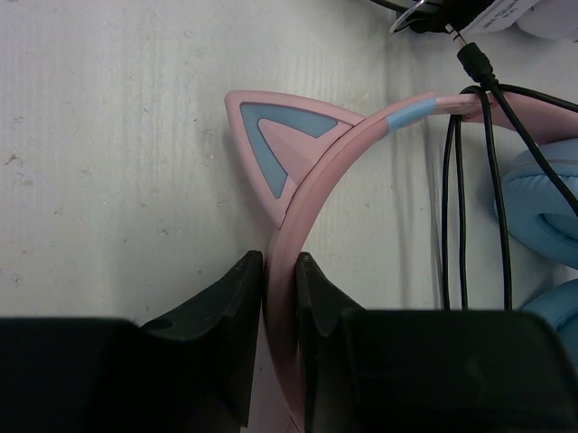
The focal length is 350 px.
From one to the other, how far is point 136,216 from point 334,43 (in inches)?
4.34

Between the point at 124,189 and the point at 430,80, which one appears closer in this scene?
the point at 124,189

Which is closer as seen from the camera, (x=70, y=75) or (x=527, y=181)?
(x=70, y=75)

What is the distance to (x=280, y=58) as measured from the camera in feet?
0.48

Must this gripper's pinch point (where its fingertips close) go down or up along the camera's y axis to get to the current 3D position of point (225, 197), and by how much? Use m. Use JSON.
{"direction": "up", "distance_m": 0.026}

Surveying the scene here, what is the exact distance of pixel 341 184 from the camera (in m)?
0.15

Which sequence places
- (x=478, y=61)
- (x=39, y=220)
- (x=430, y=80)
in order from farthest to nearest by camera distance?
1. (x=430, y=80)
2. (x=478, y=61)
3. (x=39, y=220)

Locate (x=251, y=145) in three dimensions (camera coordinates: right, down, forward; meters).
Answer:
(-0.015, -0.028, 0.129)

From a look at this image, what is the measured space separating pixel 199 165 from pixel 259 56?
0.169 feet

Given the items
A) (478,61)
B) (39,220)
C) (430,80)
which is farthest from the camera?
(430,80)

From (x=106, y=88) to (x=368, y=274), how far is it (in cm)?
12.8

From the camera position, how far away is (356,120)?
13.6 cm

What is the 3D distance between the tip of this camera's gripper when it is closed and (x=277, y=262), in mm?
21

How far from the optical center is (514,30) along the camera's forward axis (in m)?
0.19

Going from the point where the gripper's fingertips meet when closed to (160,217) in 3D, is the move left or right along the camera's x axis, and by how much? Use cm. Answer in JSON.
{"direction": "left", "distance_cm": 4.3}

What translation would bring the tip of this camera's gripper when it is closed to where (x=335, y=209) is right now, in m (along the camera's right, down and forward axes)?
(0.025, -0.021, 0.004)

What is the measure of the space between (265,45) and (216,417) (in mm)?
134

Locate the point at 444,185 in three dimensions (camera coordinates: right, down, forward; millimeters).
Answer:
(74, -17, 169)

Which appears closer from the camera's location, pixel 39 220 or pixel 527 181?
pixel 39 220

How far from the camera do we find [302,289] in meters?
0.10

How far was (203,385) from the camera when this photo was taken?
6.3 centimetres

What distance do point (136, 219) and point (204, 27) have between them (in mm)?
79

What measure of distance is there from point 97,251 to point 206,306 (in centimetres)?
6.1

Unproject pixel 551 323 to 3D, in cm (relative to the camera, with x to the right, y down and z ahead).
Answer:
(13.5, 5.3, 18.1)

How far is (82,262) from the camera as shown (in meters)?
0.12

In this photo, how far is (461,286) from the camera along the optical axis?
0.567 feet

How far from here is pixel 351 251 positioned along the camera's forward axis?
0.16m
